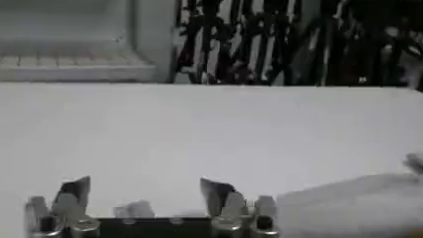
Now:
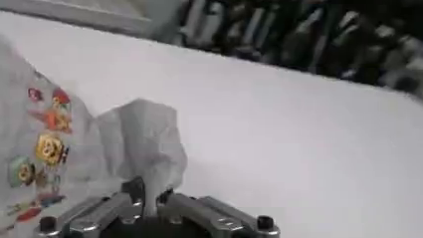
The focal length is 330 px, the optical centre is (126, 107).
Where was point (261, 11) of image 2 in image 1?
[259, 38]
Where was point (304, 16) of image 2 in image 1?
[305, 34]
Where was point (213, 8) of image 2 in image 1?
[211, 45]
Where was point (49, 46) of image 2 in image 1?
[54, 103]
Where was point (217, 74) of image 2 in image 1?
[204, 101]
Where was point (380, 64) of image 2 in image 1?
[396, 64]
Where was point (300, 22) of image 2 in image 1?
[305, 40]
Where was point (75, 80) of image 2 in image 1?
[73, 125]
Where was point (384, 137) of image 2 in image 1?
[368, 130]
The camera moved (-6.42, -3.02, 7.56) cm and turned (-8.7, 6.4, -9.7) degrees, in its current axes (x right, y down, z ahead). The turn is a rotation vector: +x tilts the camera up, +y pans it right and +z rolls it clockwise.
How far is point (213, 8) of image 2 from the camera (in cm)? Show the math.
Same point in image 1: (211, 45)
Lens distortion: small
Without the rotation = (211, 45) rotated by (8.7, -6.4, 9.7) degrees = (189, 6)
Disparity in x = 189 - 213 = -24 px
Pixels from centre = 189 - 126 = 63 px
Depth = (focal length * move right - pixels from centre * move ahead) / disparity = (330 * (-6.42) - 63 * 7.56) / (-24) = (-2118.6 - 476.28) / (-24) = -2594.88 / (-24) = 108.1 cm
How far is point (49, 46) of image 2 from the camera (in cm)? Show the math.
Same point in image 1: (54, 103)
Lens distortion: small
Without the rotation = (54, 103) rotated by (8.7, -6.4, 9.7) degrees = (19, 36)
Disparity in x = 19 - 49 = -30 px
Pixels from centre = 19 - 126 = -107 px
Depth = (focal length * move right - pixels from centre * move ahead) / disparity = (330 * (-6.42) - (-107) * 7.56) / (-30) = (-2118.6 - (-808.92)) / (-30) = -1309.68 / (-30) = 43.7 cm
